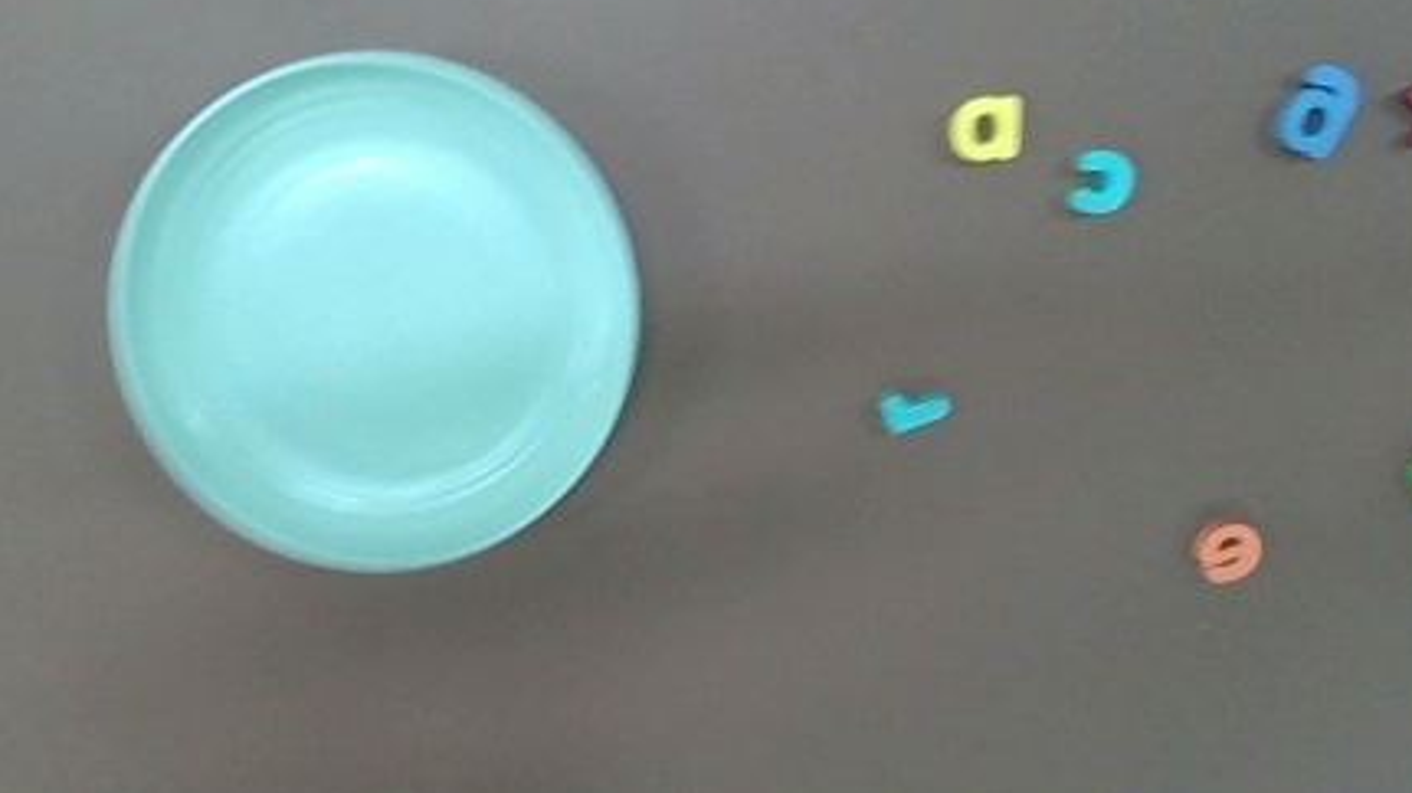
Looking at the green plate at column 371, row 290, how wide is it?
(A) 0.046 m
(B) 0.198 m
(C) 0.096 m
(D) 0.411 m
B
